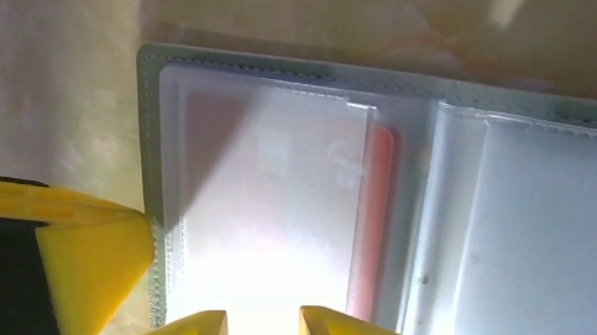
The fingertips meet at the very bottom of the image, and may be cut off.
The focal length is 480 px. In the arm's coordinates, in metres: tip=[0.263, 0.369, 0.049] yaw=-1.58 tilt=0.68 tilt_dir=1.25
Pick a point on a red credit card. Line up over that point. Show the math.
Red credit card: pixel (373, 216)
Going straight down, the gripper lands at: (331, 275)
Error right in the image ≈ 0.010 m
Error up in the image ≈ 0.017 m
Image right, in the arm's axes = (cos(yaw), sin(yaw)) = (cos(-1.58), sin(-1.58)) = (-0.009, -1.000)
Image up, in the arm's axes = (-sin(yaw), cos(yaw)) = (1.000, -0.009)
Move = error right · image right + error up · image up = 0.010 · (-0.009, -1.000) + 0.017 · (1.000, -0.009) = (0.017, -0.010) m
Target = tip + move = (0.263, 0.369) + (0.017, -0.010) = (0.280, 0.359) m
Length of the move = √(0.017² + (-0.010)²) = 0.01972 m
Lined up already (within 0.02 m)? 0.01972 < 0.02, so yes
